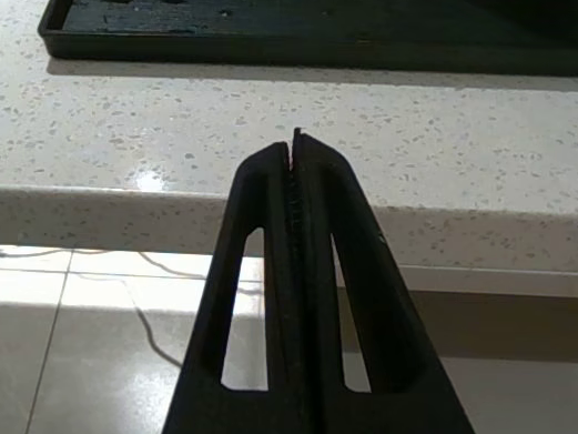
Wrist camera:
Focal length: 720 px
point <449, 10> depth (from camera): 0.39m.
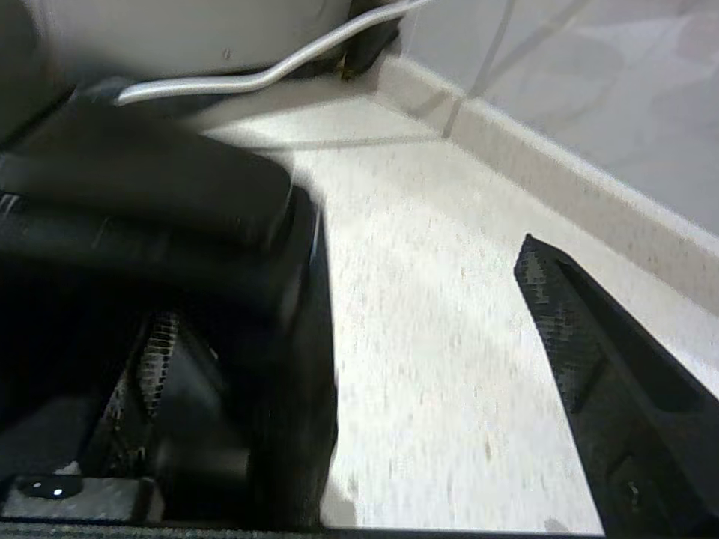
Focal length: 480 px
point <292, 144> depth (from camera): 0.43m.
